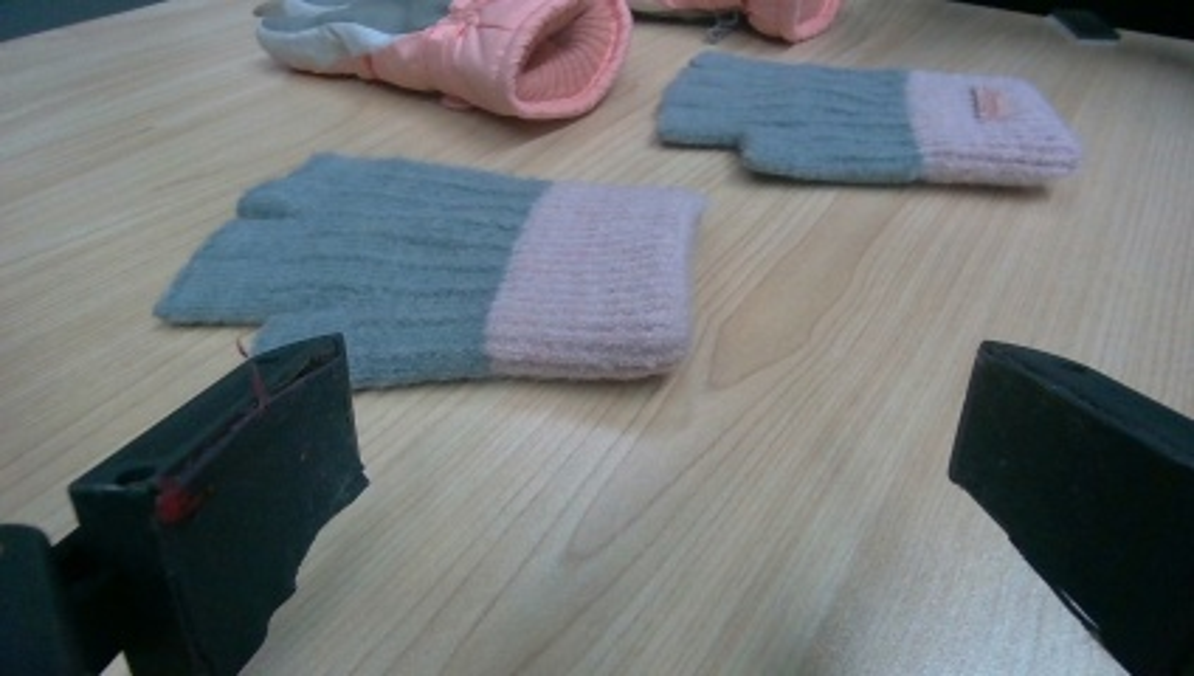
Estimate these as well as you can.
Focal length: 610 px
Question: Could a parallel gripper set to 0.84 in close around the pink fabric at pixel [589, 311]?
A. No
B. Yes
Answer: A. No

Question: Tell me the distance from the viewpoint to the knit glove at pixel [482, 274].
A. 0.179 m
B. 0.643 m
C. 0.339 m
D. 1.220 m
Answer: A. 0.179 m

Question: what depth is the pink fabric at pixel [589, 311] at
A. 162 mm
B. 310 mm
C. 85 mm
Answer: A. 162 mm

